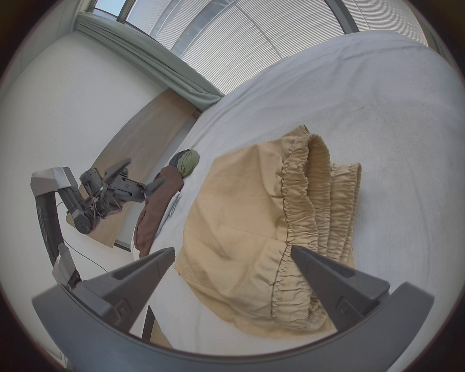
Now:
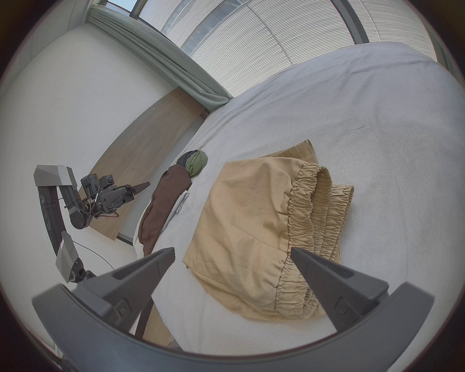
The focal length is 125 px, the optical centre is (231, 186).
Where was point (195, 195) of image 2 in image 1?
[187, 196]
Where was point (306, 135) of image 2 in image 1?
[301, 121]
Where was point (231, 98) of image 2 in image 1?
[222, 96]
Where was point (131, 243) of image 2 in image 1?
[128, 249]
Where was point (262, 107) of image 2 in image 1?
[253, 100]
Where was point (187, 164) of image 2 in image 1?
[179, 164]
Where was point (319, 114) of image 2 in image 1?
[313, 99]
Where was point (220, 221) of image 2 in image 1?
[209, 222]
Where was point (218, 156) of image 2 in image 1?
[210, 153]
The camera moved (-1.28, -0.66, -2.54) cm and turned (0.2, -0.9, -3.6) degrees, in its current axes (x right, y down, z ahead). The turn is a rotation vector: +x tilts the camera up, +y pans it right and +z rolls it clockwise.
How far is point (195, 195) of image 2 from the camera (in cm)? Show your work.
Same point in image 1: (187, 196)
Lens distortion: small
With the camera's turn undone = (187, 196) rotated by (-0.2, 0.9, 3.6) degrees = (189, 194)
Disparity in x = 189 - 195 = -6 px, too small to triangulate
Depth ~ 39.7 cm
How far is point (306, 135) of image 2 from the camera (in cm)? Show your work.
Same point in image 1: (301, 121)
Lens distortion: too large to triangulate
Depth ~ 21.8 cm
